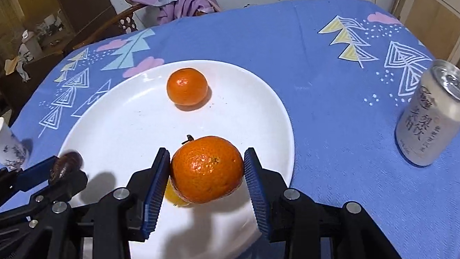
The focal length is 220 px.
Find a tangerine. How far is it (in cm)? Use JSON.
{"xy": [207, 168], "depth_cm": 10.8}
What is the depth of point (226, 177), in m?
0.108
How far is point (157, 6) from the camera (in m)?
0.952
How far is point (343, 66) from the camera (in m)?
0.249
